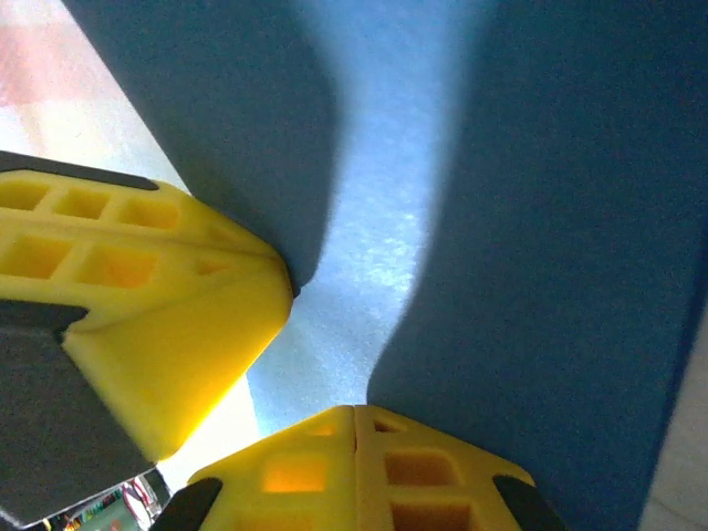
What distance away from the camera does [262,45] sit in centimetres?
7.2

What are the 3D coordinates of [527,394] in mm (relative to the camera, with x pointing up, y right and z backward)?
(-18, 25, -61)

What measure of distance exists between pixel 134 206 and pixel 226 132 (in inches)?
0.96

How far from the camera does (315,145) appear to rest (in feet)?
0.24

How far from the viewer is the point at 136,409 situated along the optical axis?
0.07 m

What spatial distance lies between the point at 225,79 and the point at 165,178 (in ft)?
0.16

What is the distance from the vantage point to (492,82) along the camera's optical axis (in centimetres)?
4.8

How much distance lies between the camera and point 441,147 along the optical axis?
0.06 meters

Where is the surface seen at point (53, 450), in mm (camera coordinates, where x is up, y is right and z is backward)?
(-30, -48, -70)

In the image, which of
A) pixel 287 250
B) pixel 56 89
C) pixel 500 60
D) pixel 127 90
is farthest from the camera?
pixel 56 89

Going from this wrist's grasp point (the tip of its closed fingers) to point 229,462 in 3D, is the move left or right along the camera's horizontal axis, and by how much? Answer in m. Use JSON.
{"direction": "left", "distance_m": 0.020}

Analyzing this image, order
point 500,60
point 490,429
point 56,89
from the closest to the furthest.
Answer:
point 500,60, point 490,429, point 56,89

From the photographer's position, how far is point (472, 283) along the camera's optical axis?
61 mm

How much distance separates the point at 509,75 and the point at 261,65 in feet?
0.15

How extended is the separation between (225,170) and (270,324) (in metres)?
0.04

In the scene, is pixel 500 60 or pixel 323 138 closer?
pixel 500 60

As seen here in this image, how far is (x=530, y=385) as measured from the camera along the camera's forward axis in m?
0.06

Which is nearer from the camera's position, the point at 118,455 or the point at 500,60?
the point at 500,60

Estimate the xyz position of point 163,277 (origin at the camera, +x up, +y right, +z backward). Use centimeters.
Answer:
(-0.2, -3.1, -7.1)

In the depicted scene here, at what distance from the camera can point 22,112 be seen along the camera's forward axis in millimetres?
210

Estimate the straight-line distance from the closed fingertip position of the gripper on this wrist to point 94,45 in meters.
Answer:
0.12

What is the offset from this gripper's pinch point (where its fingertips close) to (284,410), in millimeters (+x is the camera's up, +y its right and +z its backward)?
(-6, -20, -31)

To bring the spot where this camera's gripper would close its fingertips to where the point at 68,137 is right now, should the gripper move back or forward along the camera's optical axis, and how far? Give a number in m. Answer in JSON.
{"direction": "forward", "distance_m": 0.079}

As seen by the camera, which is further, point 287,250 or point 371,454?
point 287,250

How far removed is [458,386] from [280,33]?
63 mm

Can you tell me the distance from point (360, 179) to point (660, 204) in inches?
1.57

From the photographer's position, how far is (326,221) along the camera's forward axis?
0.257ft
